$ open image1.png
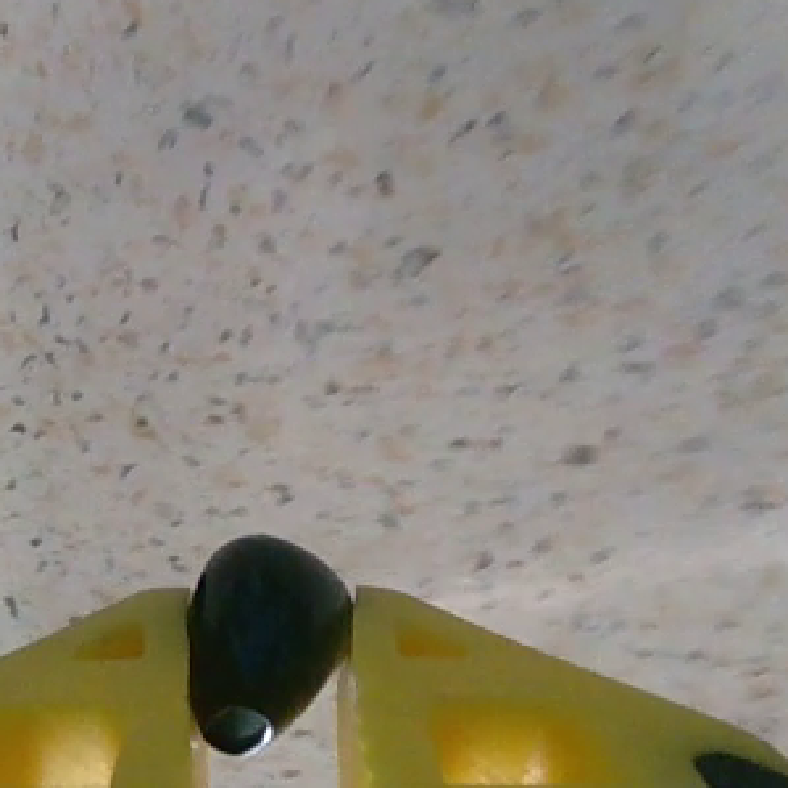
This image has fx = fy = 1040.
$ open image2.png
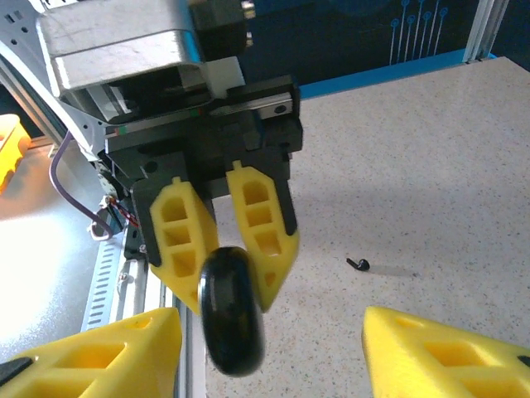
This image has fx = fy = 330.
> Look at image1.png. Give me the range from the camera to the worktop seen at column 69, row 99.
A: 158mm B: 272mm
A
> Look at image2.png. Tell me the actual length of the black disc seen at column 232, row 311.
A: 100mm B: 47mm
B
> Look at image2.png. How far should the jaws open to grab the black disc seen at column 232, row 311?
21mm
